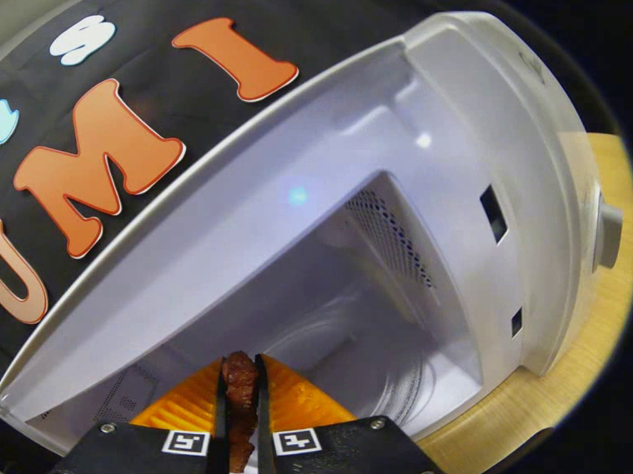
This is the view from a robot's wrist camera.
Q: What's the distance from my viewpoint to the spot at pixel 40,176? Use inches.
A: 11.2in.
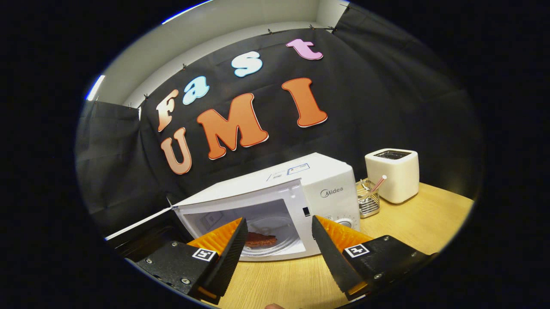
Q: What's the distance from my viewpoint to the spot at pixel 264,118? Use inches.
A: 23.1in.
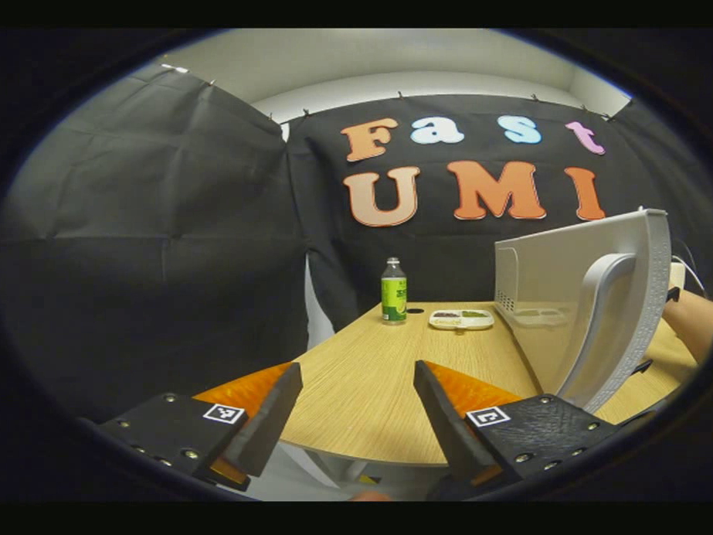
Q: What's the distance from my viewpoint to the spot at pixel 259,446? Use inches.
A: 2.6in.
